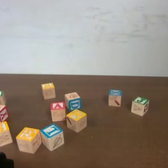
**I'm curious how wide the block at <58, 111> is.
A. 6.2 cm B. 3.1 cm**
B

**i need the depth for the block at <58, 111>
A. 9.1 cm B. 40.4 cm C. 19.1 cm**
B

